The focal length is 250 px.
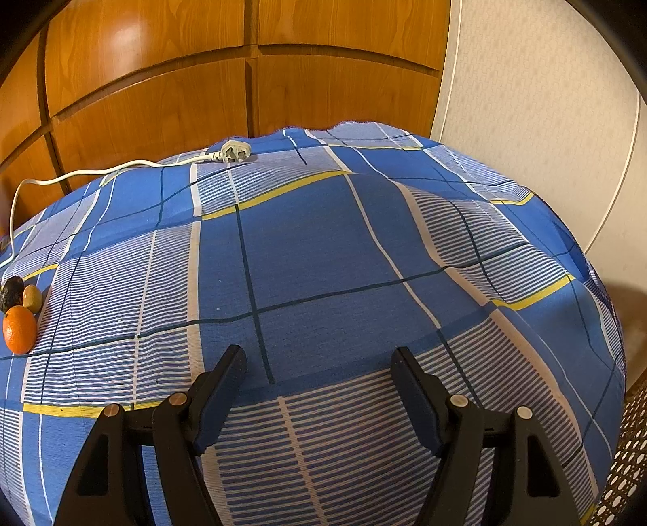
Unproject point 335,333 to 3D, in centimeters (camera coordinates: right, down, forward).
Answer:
(0.8, 2.6, 12.6)

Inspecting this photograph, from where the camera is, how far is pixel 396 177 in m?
0.26

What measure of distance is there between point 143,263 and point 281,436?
15.5 cm

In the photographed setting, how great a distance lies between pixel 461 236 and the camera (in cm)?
16.9

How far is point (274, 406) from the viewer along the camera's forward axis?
9.8 centimetres

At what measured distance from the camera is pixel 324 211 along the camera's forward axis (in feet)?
0.60

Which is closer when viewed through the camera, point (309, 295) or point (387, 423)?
point (387, 423)

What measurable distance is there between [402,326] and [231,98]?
0.39 metres

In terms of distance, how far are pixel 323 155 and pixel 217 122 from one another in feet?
0.63

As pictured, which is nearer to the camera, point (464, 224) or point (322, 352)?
point (322, 352)

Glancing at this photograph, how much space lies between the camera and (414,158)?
0.31 metres

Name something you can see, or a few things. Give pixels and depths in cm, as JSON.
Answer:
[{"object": "plug", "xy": [237, 152], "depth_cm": 25.2}]

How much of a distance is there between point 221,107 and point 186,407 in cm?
40.3

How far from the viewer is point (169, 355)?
0.11 meters

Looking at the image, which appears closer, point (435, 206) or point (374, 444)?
point (374, 444)

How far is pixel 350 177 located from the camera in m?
0.19

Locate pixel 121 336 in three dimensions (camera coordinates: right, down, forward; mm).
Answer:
(-119, 33, 113)

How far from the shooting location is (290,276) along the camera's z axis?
150 mm
